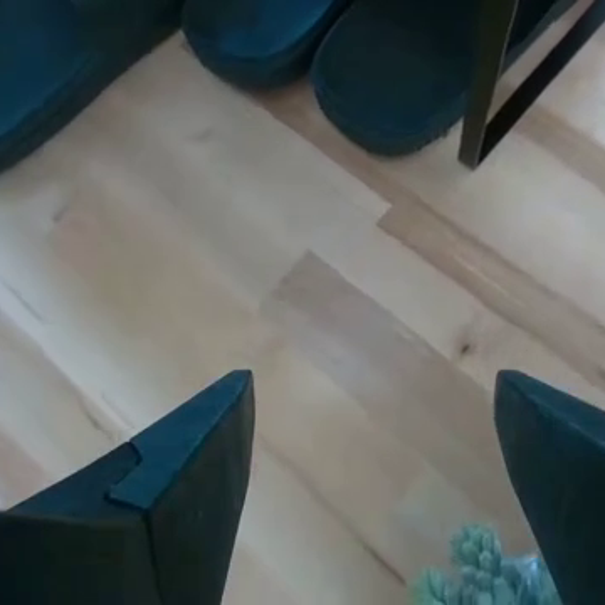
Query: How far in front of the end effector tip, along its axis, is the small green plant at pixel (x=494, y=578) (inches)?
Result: 1.5
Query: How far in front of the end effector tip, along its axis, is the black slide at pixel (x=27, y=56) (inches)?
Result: 9.0
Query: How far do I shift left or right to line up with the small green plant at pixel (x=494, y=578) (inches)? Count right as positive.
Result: 1.6
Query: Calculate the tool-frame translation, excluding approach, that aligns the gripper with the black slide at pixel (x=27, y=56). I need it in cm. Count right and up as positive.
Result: (-18.1, 7.7)
